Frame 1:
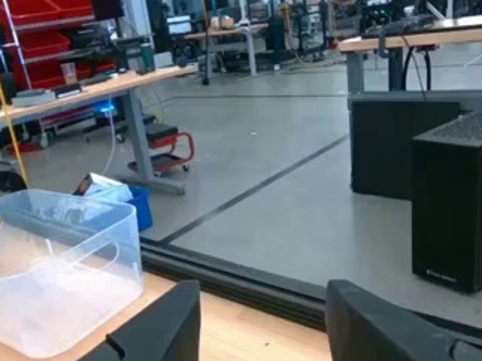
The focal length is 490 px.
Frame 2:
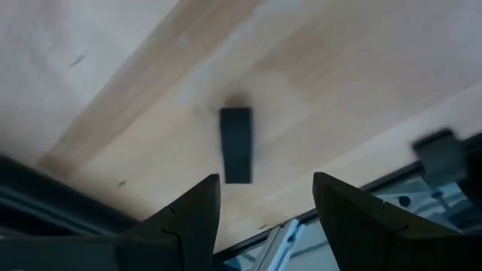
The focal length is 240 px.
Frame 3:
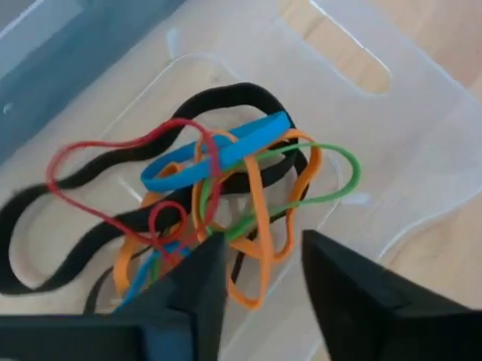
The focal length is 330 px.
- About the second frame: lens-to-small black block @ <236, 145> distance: 0.5 ft.
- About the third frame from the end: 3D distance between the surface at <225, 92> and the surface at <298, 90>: 2.6 ft.
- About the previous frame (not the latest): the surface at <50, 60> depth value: 0.4 ft.
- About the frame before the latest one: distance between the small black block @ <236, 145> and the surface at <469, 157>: 0.6 ft.
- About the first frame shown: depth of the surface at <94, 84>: 9.4 ft.
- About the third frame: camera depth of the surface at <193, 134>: 0.5 ft.
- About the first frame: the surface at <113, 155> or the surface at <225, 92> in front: The surface at <113, 155>.
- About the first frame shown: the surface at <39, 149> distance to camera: 14.0 ft.
